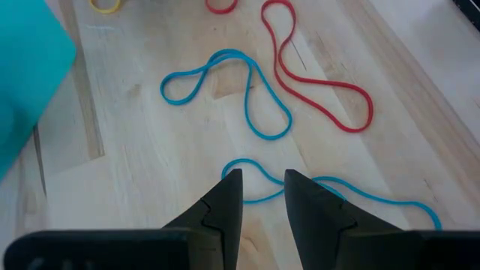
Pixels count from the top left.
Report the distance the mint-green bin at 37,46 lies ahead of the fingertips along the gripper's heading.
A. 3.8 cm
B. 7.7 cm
B. 7.7 cm
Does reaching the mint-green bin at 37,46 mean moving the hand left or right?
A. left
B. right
A. left
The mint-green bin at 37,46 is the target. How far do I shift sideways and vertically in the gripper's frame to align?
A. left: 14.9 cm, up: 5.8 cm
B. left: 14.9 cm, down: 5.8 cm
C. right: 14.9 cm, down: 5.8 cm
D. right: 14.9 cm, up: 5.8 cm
A. left: 14.9 cm, up: 5.8 cm
